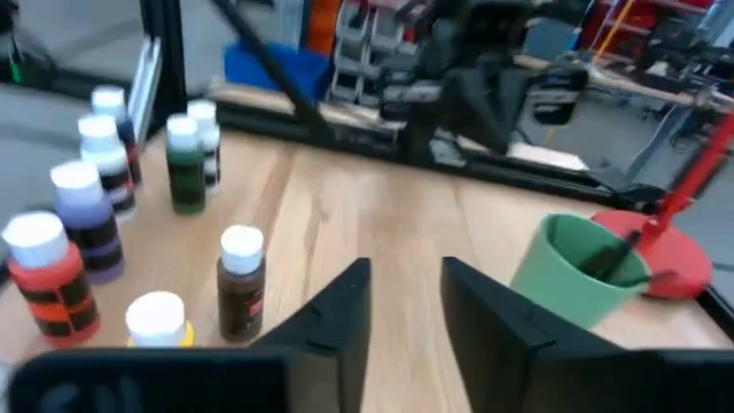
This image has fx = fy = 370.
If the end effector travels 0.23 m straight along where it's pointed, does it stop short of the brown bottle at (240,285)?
no
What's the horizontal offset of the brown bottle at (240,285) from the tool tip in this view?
It's 0.098 m to the left.
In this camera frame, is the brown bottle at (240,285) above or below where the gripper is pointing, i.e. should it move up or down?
Down, toward the brown bottle at (240,285).
